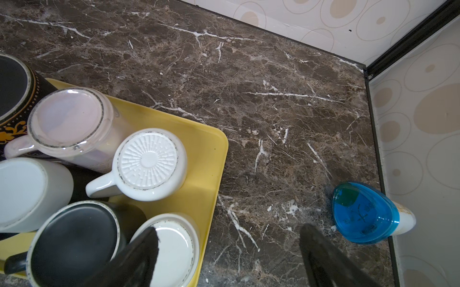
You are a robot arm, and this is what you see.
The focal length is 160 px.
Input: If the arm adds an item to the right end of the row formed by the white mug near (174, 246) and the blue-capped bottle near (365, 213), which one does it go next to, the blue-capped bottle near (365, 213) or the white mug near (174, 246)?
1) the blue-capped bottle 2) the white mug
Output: 1) the blue-capped bottle
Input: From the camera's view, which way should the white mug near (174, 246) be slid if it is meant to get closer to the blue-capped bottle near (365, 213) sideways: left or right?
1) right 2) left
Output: 1) right
